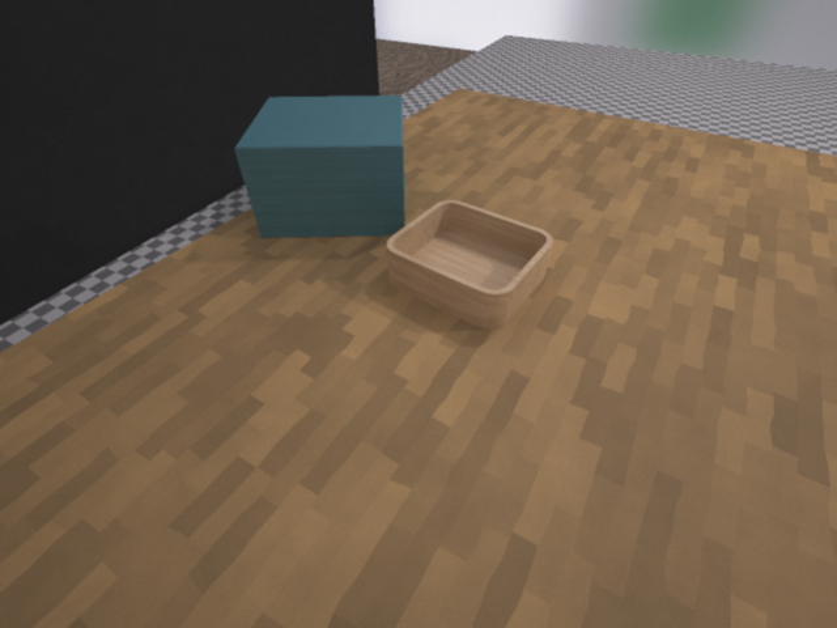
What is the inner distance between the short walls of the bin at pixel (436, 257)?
7.7 cm.
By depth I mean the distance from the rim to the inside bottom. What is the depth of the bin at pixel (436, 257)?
2.3 cm.
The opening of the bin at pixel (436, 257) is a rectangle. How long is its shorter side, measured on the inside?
6.8 cm.
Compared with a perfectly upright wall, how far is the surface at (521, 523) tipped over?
90 deg.
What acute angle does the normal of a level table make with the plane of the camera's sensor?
43 deg.
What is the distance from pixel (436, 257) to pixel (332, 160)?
9.1 cm.
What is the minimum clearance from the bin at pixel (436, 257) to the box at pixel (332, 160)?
1.8 cm.
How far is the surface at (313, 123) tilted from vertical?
90 deg.
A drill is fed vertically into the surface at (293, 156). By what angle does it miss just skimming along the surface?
0 deg.
